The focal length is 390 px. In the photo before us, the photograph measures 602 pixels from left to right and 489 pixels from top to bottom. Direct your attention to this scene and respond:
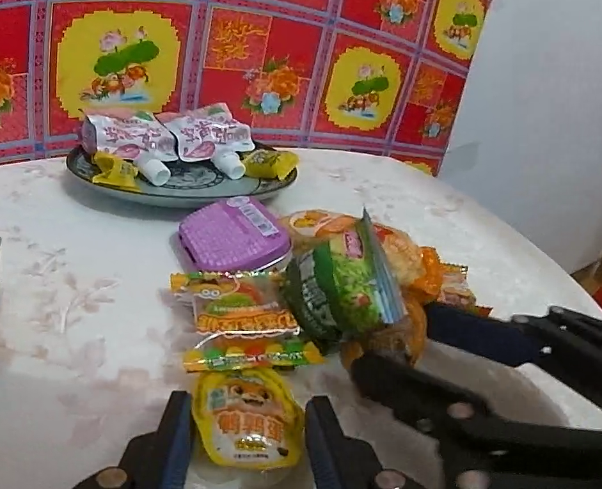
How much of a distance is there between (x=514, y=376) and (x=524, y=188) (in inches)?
33.95

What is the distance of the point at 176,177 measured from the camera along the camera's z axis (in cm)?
28.4

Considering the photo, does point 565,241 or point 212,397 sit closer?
point 212,397

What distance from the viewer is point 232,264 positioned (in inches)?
6.98

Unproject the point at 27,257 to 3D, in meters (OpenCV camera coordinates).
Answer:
(-0.142, 0.002, 0.169)

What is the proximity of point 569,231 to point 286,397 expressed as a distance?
65.12 inches

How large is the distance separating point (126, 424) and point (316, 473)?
2.53 inches

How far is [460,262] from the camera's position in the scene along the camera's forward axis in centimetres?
27.6

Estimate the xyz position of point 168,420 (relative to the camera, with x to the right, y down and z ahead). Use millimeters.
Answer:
(-35, 47, 92)

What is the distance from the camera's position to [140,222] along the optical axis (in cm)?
22.2

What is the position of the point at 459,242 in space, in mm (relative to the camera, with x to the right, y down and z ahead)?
(130, -5, 304)

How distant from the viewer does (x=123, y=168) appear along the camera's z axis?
0.229 meters

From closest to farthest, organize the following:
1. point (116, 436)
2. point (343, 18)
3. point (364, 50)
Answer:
point (116, 436), point (343, 18), point (364, 50)

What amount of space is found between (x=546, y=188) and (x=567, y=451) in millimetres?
1110

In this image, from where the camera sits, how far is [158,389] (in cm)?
12.5

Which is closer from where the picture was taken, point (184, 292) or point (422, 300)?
point (184, 292)

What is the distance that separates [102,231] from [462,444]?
8.11 inches

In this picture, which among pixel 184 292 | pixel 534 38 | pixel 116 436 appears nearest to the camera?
pixel 116 436

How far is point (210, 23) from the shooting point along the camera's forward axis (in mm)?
329

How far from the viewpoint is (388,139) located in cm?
53.7

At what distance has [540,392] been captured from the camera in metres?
0.172

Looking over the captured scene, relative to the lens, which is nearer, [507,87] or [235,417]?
[235,417]

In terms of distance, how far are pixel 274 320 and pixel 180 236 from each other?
86 millimetres
